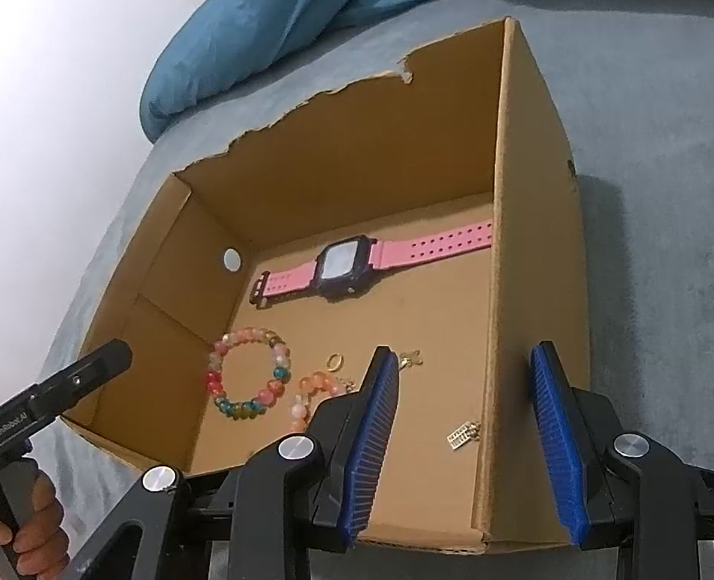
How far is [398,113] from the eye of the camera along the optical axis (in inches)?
9.76

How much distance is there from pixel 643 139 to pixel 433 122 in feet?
0.417

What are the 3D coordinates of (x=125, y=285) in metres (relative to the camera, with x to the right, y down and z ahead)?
(-0.175, 0.000, 0.316)

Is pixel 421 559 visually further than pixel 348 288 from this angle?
No

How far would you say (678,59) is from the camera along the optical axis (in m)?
0.232

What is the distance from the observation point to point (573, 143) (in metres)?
0.258

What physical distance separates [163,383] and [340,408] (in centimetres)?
27.7

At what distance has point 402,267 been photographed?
0.937 feet

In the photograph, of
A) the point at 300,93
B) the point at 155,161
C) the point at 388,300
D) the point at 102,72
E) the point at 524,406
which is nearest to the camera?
the point at 524,406

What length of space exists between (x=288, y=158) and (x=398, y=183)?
0.076 meters

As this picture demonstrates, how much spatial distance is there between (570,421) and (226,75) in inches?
33.59

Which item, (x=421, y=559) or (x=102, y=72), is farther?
(x=102, y=72)

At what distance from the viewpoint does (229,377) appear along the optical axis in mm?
348

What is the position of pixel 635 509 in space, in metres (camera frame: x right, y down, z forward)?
(0.042, 0.037, 0.059)

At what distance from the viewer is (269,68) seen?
2.609 feet

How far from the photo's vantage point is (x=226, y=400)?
1.093ft

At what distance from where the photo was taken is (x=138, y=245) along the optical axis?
32.6 centimetres

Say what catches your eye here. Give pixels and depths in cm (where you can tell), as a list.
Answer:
- multicoloured bead bracelet (249, 374)
- open cardboard box (534, 176)
- gold ring (336, 359)
- pink watch (370, 262): 29.6 cm
